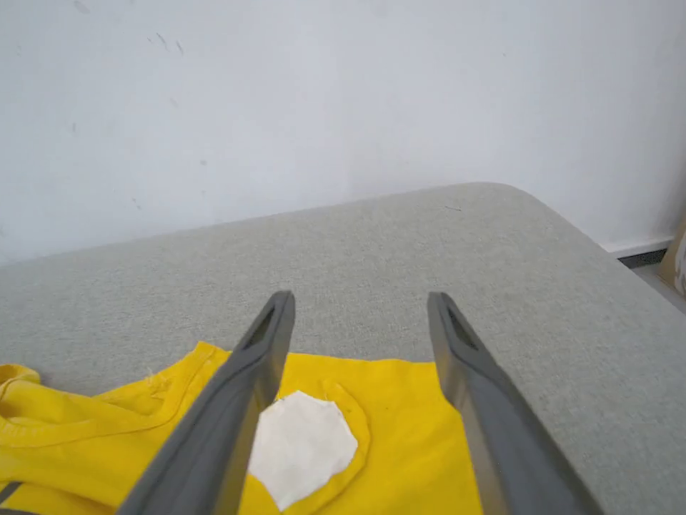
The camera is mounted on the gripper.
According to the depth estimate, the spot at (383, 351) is 10.0 inches from the camera.
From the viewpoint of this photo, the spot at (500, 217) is 15.8 inches away.
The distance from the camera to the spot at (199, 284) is 13.6 inches.
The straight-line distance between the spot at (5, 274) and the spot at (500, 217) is 23.6 inches.
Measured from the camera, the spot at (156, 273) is 14.7 inches away.
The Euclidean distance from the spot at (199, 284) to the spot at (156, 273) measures 2.5 inches.
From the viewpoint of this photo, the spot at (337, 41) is 18.5 inches away.
